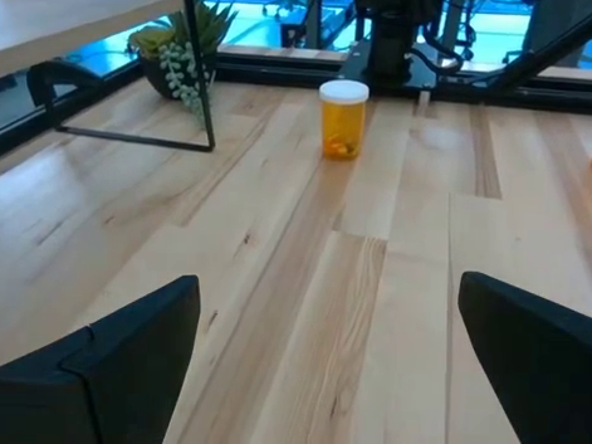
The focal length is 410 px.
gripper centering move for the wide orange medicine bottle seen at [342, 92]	Right by 3.5 centimetres, then up by 3.9 centimetres
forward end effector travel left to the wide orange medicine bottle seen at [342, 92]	29.5 centimetres
